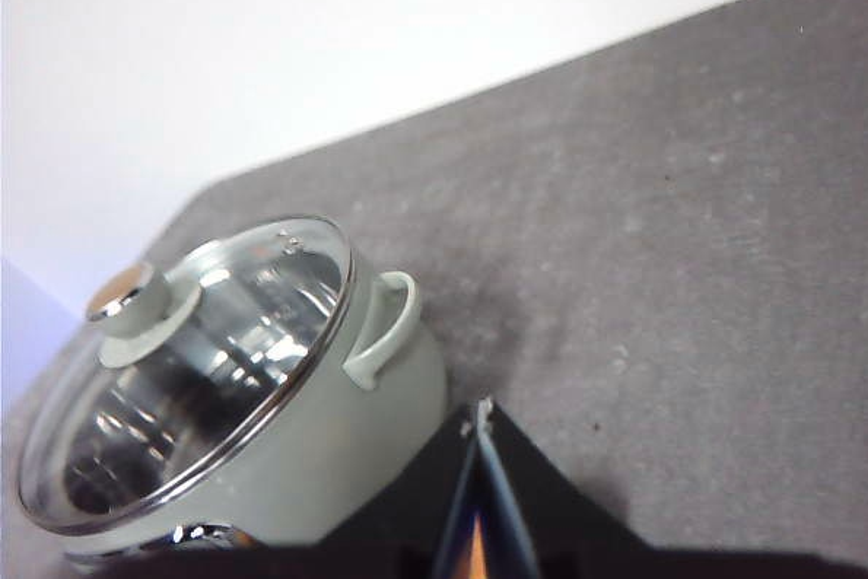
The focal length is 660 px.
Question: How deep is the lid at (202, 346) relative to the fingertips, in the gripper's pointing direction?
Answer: 318 millimetres

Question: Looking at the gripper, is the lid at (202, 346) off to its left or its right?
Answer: left

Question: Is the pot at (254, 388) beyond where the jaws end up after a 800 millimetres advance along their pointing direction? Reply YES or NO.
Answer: NO

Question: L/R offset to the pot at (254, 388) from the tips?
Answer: left: 165 millimetres

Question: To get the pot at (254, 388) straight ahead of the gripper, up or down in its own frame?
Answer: down

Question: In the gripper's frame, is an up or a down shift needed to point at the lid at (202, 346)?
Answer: down

